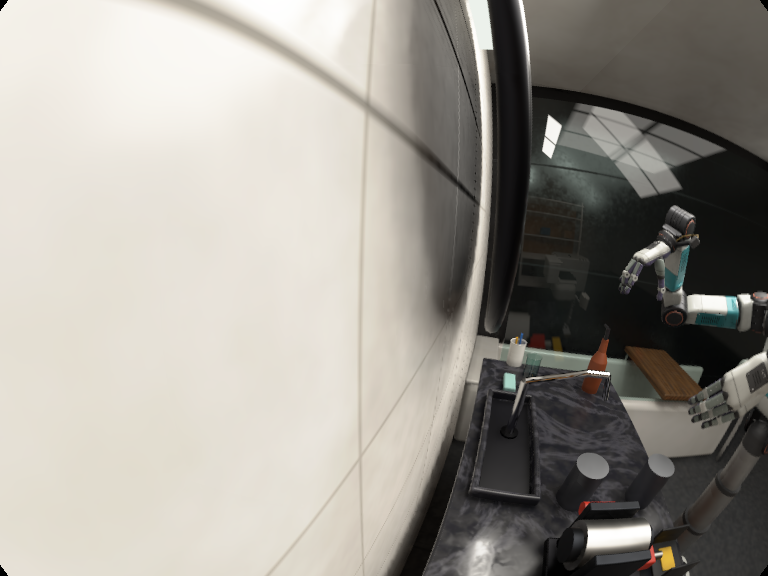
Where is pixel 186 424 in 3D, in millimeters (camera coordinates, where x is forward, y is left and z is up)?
(58, 53, -37)

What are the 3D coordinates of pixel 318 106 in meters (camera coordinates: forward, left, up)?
(0.091, 0.025, 0.069)

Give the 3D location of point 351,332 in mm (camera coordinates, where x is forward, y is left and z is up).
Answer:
(145, 17, -23)

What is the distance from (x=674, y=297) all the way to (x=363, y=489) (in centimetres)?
93.9

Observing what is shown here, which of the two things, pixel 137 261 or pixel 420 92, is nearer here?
pixel 137 261

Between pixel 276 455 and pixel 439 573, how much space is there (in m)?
0.564

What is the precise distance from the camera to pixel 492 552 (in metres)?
0.377

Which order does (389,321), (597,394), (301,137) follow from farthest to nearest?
1. (597,394)
2. (389,321)
3. (301,137)

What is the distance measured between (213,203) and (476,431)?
0.916 metres

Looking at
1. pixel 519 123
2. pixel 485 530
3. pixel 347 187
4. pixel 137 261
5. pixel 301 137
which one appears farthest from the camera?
pixel 485 530

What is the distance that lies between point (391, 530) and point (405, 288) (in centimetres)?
42.7

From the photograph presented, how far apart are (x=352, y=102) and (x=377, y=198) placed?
0.181ft

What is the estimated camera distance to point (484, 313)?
2286 mm

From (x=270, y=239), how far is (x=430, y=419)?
19.35 inches

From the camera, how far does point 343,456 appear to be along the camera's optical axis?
0.502 ft

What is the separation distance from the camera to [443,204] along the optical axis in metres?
0.322

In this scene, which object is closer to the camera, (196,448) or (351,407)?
(196,448)

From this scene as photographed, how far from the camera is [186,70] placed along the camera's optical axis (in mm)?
42

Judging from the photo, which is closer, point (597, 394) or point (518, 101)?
point (518, 101)

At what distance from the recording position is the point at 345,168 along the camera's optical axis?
117 mm

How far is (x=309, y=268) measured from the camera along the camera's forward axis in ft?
0.345

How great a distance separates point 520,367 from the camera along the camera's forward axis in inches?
45.65

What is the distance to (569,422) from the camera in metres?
0.762
